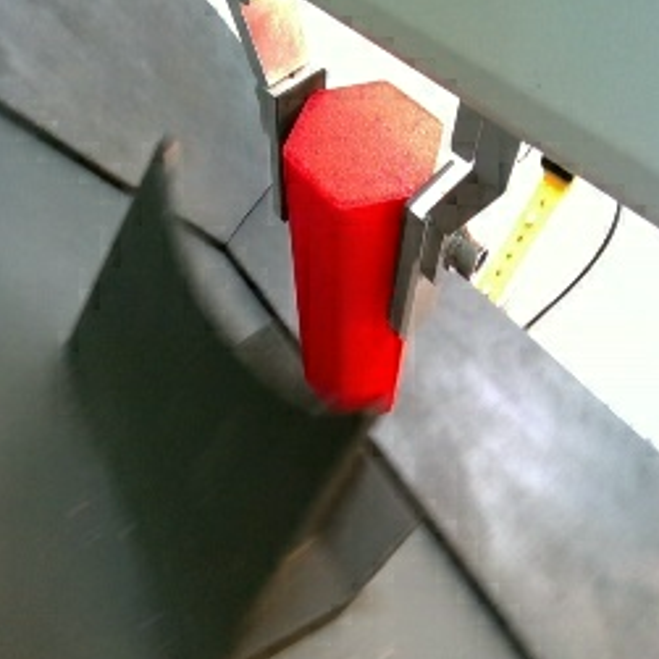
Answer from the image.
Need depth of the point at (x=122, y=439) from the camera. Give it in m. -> Roughly 0.138 m.
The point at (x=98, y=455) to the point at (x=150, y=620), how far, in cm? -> Roughly 4.9 cm.
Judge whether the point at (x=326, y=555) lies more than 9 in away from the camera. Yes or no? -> No.
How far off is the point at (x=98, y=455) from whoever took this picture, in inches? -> Roughly 5.4 in.
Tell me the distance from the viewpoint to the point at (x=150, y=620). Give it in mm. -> Roughly 110 mm.
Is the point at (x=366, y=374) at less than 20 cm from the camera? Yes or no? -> Yes.
